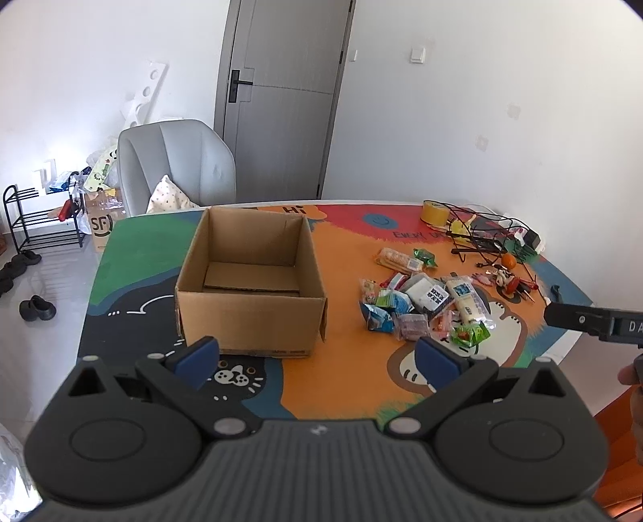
Estimate how far point (73, 286) lies from point (401, 422) in the physical scene. No need to be exact.
=> 1.9 meters
What is the depth value of point (91, 222)? No need to be exact.
=> 1.4 meters
Which is closer to the camera if you compare point (81, 148) and point (401, 422)?
=> point (401, 422)
If I'm looking through this camera, how far away is point (204, 310)? No need to be exact.
=> 0.3 meters
depth of point (416, 58)
No need to be exact.
=> 1.2 meters
